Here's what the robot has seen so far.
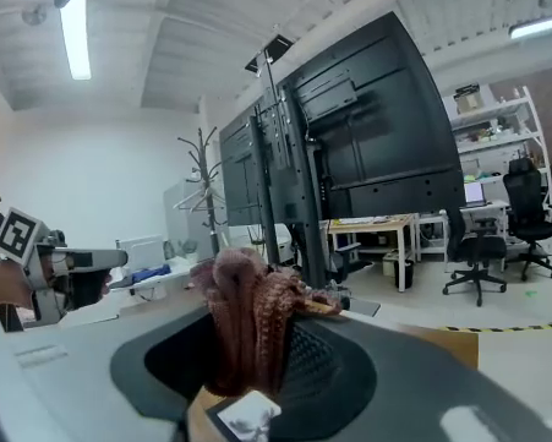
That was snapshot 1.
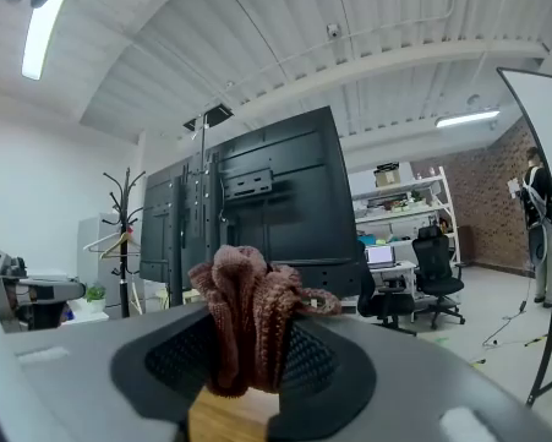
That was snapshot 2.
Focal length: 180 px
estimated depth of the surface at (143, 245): 0.95 m
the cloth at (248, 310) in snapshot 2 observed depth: 0.09 m
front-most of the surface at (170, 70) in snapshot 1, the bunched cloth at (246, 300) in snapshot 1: The bunched cloth at (246, 300) in snapshot 1
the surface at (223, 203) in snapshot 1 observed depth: 1.30 m
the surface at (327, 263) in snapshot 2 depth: 0.56 m
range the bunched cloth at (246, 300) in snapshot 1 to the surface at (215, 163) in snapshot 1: 2.48 m
